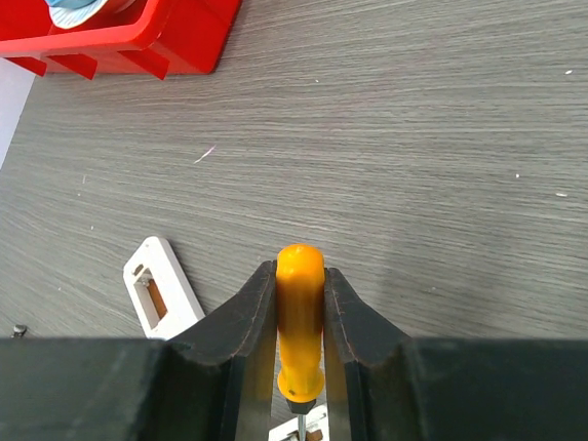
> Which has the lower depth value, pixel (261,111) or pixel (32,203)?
pixel (261,111)
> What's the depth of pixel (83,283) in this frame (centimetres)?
39.2
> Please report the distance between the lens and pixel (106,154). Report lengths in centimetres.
42.9
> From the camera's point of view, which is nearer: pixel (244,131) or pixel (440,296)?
pixel (440,296)
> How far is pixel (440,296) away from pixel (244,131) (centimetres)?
19.4
